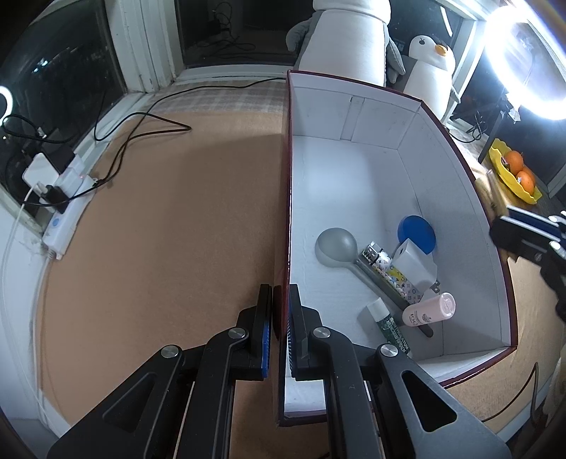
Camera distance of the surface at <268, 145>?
27.9 cm
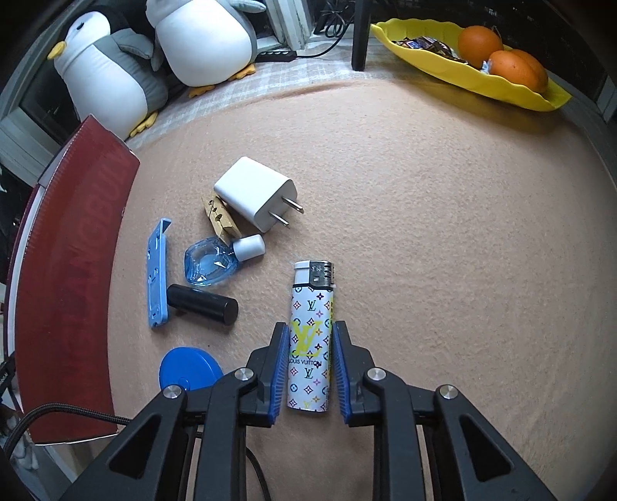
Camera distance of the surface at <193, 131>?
20.7 cm
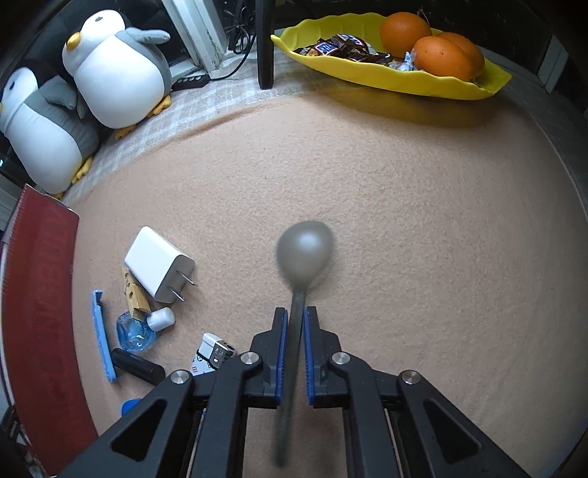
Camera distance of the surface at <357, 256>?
13.2 cm
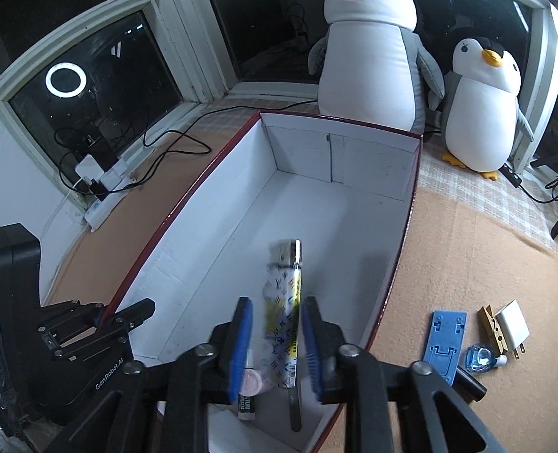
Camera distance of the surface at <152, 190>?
39.4 cm
